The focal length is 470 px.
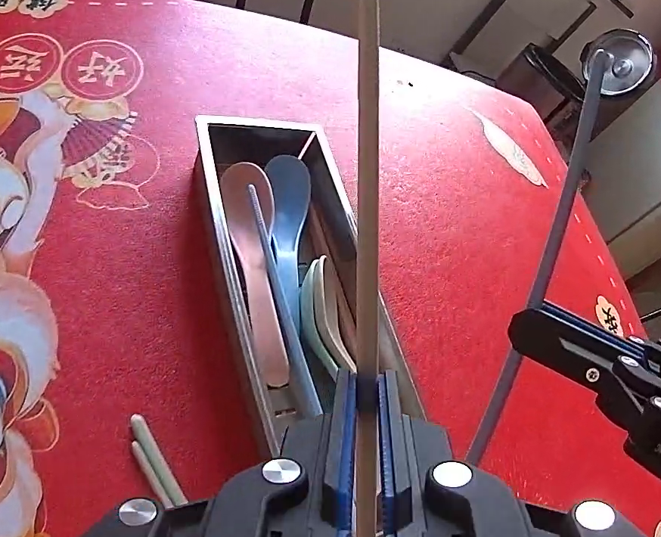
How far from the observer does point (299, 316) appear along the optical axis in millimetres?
280

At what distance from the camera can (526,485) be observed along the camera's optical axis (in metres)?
0.30

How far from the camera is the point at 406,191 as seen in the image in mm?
410

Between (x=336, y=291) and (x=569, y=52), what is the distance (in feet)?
5.41

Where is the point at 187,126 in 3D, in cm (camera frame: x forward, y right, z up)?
(33.8, -11.2, 10.9)

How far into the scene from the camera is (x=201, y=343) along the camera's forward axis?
262 mm

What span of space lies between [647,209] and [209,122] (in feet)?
5.76

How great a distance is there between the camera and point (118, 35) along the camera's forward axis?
1.162ft

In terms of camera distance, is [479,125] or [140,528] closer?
[140,528]

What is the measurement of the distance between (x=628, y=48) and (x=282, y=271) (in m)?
1.52

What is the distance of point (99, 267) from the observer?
0.26 metres

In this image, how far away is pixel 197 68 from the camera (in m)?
0.38

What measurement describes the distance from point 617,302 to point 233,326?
18.27 inches

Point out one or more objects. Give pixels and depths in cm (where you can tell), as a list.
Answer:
- steel utensil tray (221, 244): 25.4 cm
- beige chopstick (368, 184)

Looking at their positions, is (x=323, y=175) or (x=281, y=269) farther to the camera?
(x=323, y=175)

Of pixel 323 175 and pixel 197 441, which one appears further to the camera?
pixel 323 175

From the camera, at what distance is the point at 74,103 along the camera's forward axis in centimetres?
30.0

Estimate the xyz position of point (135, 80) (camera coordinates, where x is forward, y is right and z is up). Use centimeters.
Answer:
(33.7, -16.2, 15.3)
